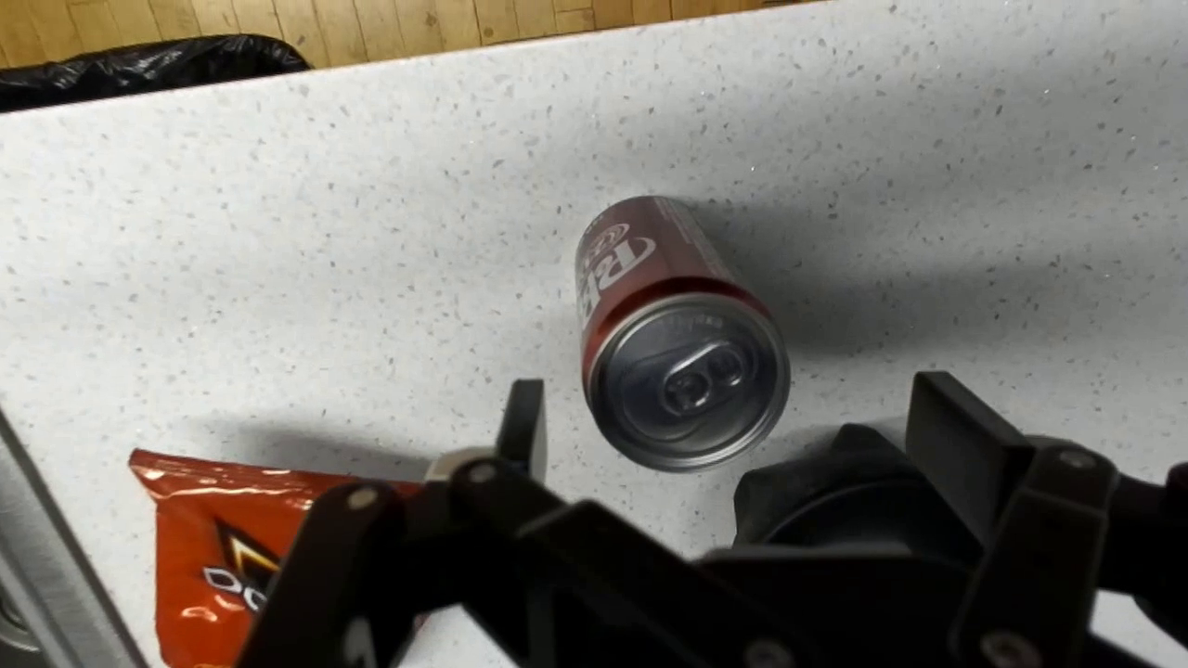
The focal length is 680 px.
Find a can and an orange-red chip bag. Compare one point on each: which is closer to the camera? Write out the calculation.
Can: pixel (687, 381), depth ≈ 17.3 cm
Orange-red chip bag: pixel (233, 507), depth ≈ 25.5 cm
Comparison: 17.3 < 25.5
Answer: can
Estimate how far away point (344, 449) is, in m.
0.30
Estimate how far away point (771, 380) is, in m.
0.18
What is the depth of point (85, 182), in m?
0.25
